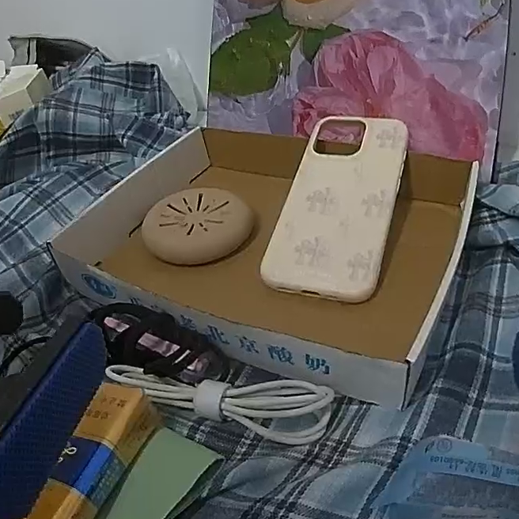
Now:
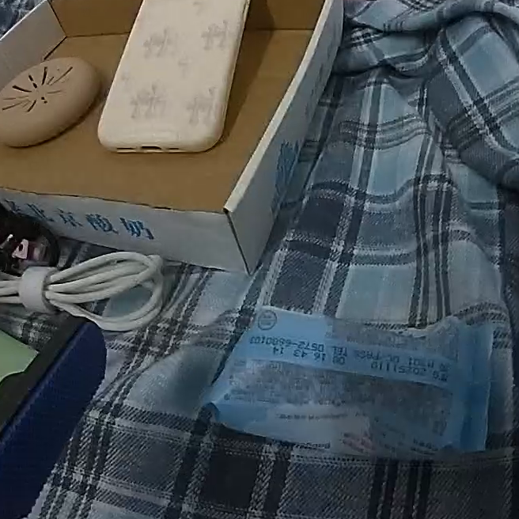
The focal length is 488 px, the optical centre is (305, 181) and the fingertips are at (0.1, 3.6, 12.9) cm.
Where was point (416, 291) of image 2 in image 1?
out of view
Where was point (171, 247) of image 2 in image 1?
[342, 382]
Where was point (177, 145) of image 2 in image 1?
[336, 294]
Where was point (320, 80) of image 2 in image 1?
[462, 257]
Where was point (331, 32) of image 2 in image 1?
[468, 214]
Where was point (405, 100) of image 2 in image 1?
out of view
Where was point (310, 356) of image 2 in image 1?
[476, 471]
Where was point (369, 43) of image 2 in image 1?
[495, 223]
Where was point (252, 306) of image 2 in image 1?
[410, 435]
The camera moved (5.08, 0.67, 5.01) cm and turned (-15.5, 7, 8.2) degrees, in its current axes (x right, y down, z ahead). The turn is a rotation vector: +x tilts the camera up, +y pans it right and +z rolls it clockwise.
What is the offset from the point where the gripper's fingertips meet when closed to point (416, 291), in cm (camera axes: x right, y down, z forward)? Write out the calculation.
Same point in image 1: out of view, so can't triangulate
Depth by eye ≈ 16.9 cm
Right of the camera ≈ 4.0 cm
Down from the camera ≈ 4.0 cm
Offset = (right, down, depth) − fingertips = (4.0, 4.0, 16.9) − (0.1, 3.6, 12.9) = (3.9, 0.4, 4.0) cm
Is that point where the fingertips would close? no
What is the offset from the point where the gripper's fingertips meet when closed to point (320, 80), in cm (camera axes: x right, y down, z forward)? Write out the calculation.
Same point in image 1: (462, 257)
Lens distortion: too large to triangulate
Depth by eye ≈ 23.4 cm
Right of the camera = (x − centre x) × depth ÷ focal length = (320 − 305) × 23.4 ÷ 488 = 0.7 cm
Down from the camera = (y − centre y) × depth ÷ focal length = (80 − 181) × 23.4 ÷ 488 = -4.8 cm
Offset = (right, down, depth) − fingertips = (0.7, -4.8, 23.4) − (0.1, 3.6, 12.9) = (0.6, -8.4, 10.5) cm
Is that point where the fingertips would close? no
